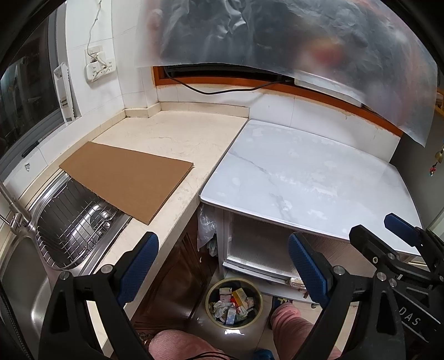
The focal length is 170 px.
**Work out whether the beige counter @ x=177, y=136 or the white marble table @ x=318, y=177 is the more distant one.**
The beige counter

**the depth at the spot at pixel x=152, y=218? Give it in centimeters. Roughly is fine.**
About 27cm

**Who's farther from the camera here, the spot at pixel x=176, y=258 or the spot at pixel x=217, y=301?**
The spot at pixel x=217, y=301

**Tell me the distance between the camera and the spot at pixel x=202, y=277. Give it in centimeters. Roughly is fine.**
About 63cm

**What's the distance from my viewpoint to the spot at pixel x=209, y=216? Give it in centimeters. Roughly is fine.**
About 38cm

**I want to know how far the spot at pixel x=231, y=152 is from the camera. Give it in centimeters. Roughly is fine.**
About 41cm

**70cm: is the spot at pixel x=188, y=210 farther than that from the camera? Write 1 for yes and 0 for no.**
0

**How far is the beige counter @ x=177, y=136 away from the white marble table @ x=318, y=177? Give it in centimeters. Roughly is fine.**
About 40cm

